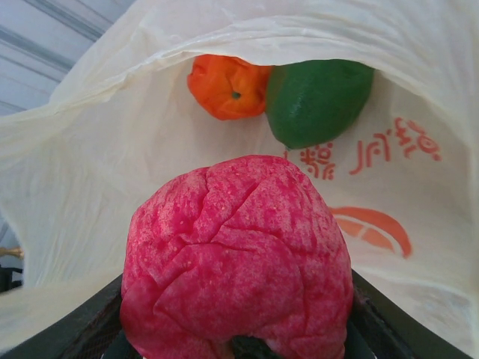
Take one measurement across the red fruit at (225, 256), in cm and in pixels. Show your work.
Real size ≈ 5.7 cm
Edges: (126, 256), (349, 256)
Size in pixels = 349 − 126 = 223 px
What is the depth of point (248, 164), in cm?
8.1
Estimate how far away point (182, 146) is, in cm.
32.7
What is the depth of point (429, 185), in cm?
17.9
